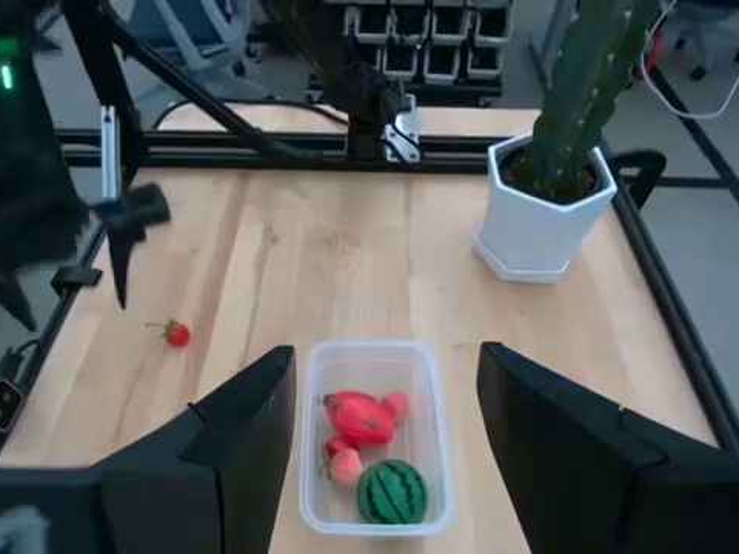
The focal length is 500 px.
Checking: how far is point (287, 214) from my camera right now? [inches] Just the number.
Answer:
28.0
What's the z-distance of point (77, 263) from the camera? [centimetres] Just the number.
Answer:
63.5
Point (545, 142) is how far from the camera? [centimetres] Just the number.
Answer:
53.5
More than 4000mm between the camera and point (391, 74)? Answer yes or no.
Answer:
no
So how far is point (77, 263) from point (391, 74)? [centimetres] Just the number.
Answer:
192.9
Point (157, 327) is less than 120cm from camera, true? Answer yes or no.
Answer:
yes
